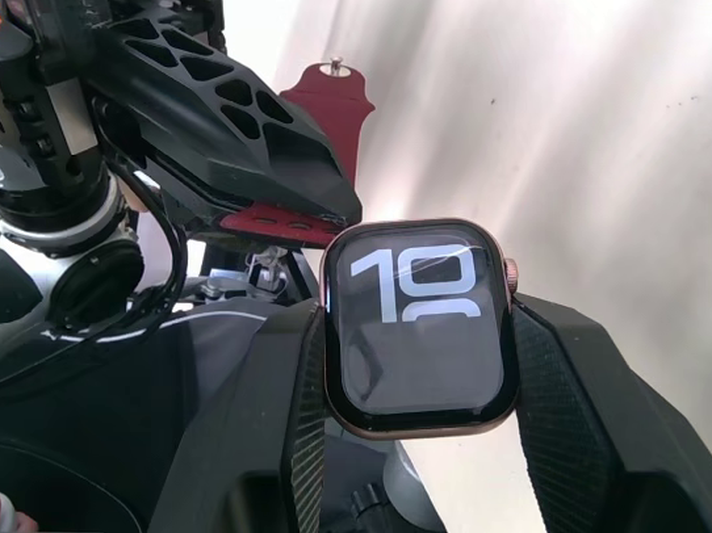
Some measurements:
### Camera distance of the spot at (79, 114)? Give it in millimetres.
It's 123 mm away.

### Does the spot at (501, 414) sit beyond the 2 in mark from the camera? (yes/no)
Yes.

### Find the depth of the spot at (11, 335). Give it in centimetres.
I'd say 29.0 cm.

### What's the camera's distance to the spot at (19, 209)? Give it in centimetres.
The camera is 24.1 cm from the spot at (19, 209).

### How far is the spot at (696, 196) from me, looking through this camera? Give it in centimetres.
10.4 cm or so.

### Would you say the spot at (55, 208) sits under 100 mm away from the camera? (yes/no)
No.

